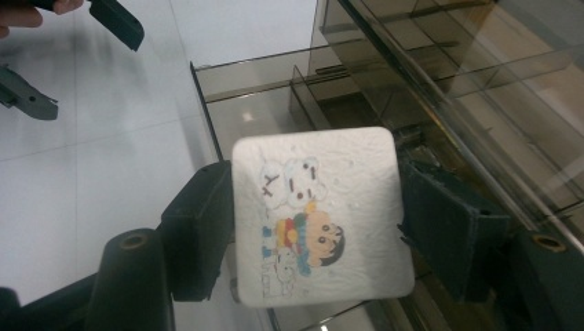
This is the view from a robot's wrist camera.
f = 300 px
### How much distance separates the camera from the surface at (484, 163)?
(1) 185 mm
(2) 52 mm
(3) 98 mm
(3) 98 mm

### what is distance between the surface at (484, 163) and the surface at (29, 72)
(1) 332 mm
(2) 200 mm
(1) 332 mm

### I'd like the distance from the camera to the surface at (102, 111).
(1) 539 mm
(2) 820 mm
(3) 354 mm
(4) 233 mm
(4) 233 mm

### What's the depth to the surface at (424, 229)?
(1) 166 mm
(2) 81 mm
(2) 81 mm

